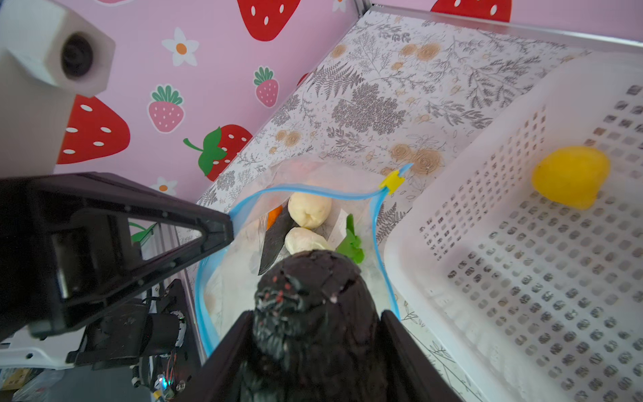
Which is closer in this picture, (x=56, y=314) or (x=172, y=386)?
(x=56, y=314)

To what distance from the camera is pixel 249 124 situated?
24.19 inches

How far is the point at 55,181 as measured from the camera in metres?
0.097

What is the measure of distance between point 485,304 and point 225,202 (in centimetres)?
49.7

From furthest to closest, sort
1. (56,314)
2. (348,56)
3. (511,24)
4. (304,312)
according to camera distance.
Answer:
1. (348,56)
2. (511,24)
3. (56,314)
4. (304,312)

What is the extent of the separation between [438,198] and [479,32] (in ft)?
1.162

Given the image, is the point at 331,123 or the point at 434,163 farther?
the point at 331,123

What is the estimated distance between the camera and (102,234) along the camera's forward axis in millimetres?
117

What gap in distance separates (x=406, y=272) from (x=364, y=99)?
0.347m

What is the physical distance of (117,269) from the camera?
4.90 inches

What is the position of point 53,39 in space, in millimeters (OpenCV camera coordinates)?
(-118, -66, 96)

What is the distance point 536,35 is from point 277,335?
20.15 inches

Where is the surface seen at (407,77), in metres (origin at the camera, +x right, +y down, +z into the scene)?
(0.160, -0.216, 0.421)

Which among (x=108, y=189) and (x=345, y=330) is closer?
(x=345, y=330)

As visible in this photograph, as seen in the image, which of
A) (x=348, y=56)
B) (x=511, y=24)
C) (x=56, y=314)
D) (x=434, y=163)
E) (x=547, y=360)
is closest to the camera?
(x=56, y=314)

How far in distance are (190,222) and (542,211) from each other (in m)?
0.343

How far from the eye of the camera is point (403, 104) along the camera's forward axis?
0.401 m

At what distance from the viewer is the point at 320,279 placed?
7.4cm

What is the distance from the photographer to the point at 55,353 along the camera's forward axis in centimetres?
28.7

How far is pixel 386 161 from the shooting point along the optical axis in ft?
1.231

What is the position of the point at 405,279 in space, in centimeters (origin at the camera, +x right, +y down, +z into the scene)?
(7.4, 6.5, 20.3)

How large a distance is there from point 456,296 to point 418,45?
42.3cm

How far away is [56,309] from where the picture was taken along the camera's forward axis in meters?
0.099
